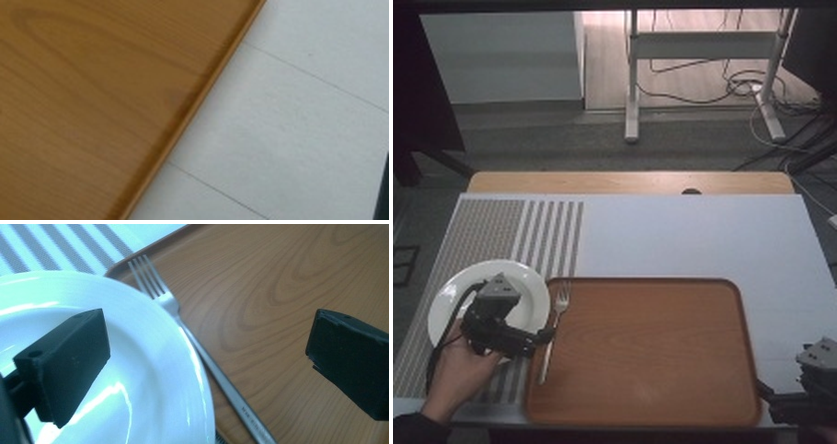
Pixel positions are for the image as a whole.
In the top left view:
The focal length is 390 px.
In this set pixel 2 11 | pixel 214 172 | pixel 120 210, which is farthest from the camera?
pixel 2 11

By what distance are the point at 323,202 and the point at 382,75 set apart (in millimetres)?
91

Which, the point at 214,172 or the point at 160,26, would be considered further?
the point at 160,26

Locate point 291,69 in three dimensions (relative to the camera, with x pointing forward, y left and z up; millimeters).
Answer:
(228, -53, 23)

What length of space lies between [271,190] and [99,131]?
8.7 cm

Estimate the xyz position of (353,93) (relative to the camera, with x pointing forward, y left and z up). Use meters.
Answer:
(0.227, -0.086, 0.008)

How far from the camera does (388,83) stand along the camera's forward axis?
0.774 ft

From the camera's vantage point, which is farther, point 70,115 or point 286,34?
point 286,34

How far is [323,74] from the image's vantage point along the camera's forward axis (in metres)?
0.230

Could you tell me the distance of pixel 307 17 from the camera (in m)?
0.252

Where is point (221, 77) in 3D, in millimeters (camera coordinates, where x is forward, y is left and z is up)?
(216, -14, 17)

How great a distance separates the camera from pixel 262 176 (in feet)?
0.625

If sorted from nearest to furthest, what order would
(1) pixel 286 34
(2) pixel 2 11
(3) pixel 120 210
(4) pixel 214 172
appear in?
(3) pixel 120 210 < (4) pixel 214 172 < (2) pixel 2 11 < (1) pixel 286 34

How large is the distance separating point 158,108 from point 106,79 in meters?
0.032

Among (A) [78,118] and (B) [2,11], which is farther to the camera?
(B) [2,11]

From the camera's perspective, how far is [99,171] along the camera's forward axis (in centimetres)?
17.5

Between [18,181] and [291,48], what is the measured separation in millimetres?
165

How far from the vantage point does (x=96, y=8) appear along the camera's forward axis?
0.739ft

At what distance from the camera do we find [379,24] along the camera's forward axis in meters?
0.259

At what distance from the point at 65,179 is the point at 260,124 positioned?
3.99 inches

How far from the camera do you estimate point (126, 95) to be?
19.8cm

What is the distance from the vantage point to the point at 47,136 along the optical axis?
17.8 cm

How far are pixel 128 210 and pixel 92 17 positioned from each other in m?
0.118
